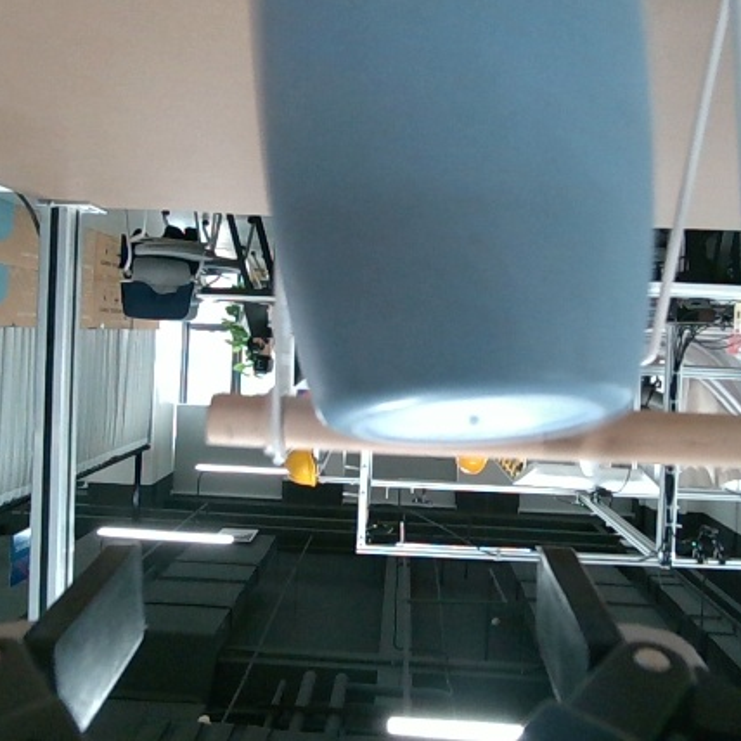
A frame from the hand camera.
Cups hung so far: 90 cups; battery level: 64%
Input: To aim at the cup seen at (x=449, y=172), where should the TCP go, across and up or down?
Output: Roughly 1.9 centimeters to the right and 8.9 centimeters up.
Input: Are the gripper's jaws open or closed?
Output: Open, with a wide gap
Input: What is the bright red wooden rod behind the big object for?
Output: The rod isn't red; it's light tan.
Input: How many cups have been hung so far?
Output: So far, 90 cups have been hung.
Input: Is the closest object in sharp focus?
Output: No, the large object close to the camera looks soft and slightly blurred.
